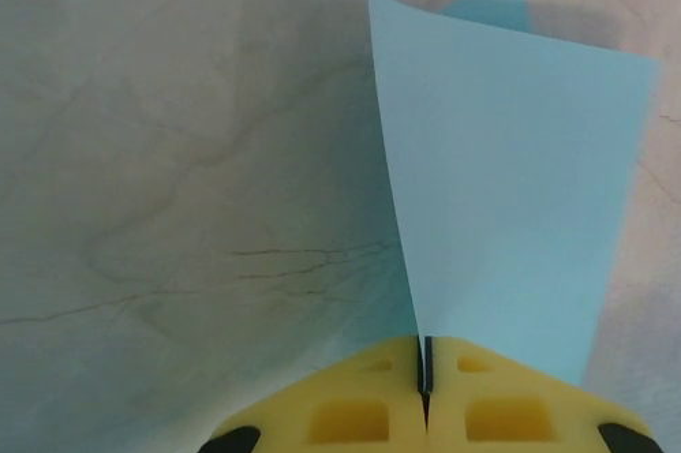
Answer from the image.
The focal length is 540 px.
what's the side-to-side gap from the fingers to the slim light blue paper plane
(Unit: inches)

right 0.8

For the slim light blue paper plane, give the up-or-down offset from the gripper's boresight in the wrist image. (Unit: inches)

up 1.1

